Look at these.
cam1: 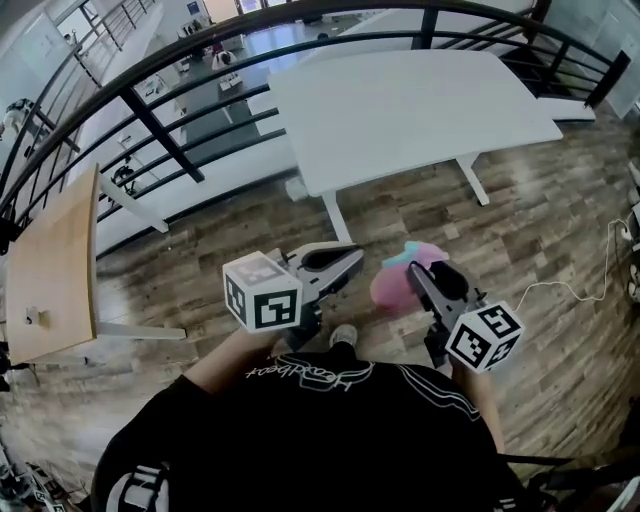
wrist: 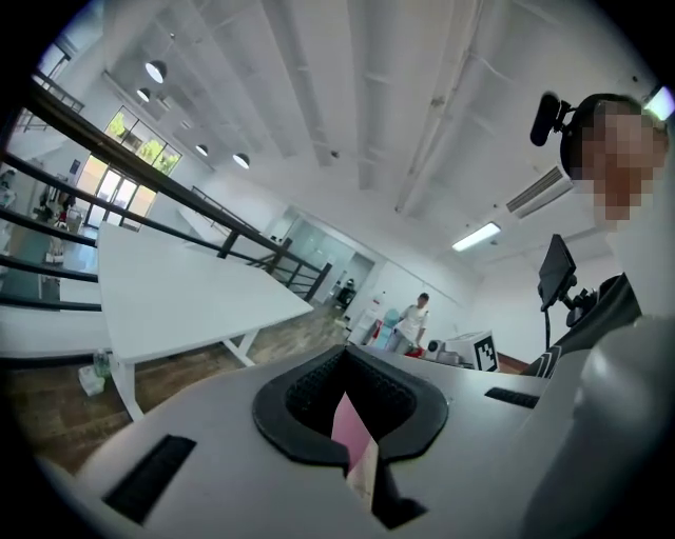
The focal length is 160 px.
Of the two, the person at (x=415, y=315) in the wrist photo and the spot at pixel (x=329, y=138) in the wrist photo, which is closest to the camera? the person at (x=415, y=315) in the wrist photo
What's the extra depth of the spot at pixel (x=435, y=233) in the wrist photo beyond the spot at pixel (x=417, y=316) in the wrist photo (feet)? 4.6 ft
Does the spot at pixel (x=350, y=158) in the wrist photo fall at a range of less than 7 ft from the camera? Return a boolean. false
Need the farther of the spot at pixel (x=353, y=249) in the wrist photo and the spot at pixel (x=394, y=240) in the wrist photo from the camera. the spot at pixel (x=353, y=249) in the wrist photo
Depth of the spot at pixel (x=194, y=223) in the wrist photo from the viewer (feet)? 15.8 ft
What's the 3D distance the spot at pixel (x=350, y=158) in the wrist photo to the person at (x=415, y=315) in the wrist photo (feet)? 13.9 ft
